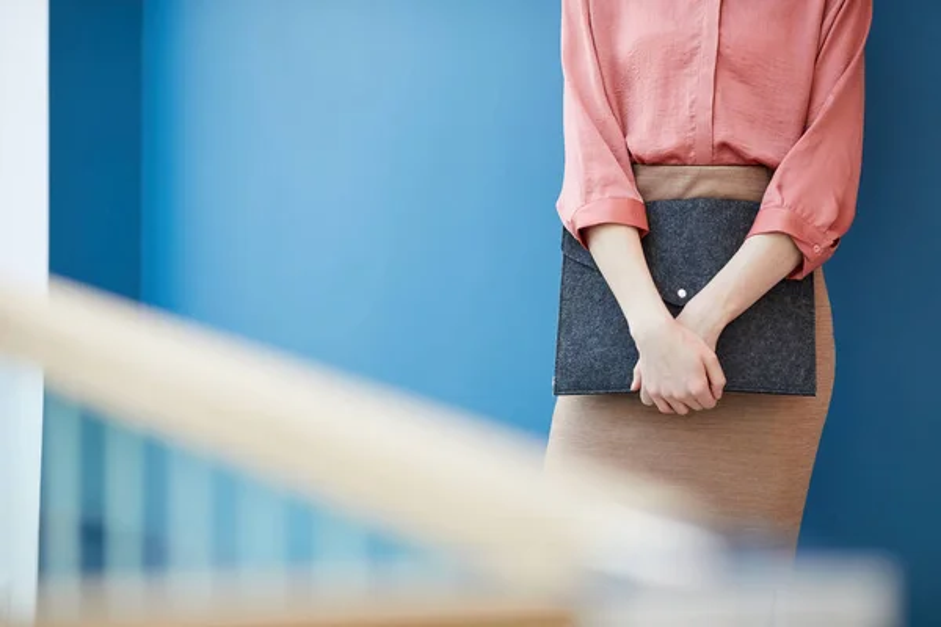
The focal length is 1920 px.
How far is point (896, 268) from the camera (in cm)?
282.1
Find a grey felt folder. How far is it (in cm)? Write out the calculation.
Location: (679, 278)
Endpoints: (560, 303), (814, 312)
Size in pixels = √((814 − 560)² + (312 − 303)²) = 254 px
Physical size ≈ 33.2 cm
Distance from the camera = focal length × physical size ÷ size in pixels = 1920 × 33.2 ÷ 254 = 251.0 cm
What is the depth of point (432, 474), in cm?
135.2
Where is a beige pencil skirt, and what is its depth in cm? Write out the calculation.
Location: (719, 441)
Endpoints: (552, 416), (819, 441)
Size in pixels = √((819 − 552)² + (441 − 416)²) = 268 px
Physical size ≈ 35.2 cm
Distance from the camera = focal length × physical size ÷ size in pixels = 1920 × 35.2 ÷ 268 = 252.2 cm
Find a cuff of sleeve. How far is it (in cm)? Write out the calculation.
Location: (800, 235)
Endpoints: (758, 212), (827, 259)
Size in pixels = √((827 − 758)² + (259 − 212)²) = 83 px
Physical size ≈ 10.7 cm
Distance from the camera = focal length × physical size ÷ size in pixels = 1920 × 10.7 ÷ 83 = 247.5 cm
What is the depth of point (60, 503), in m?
1.468
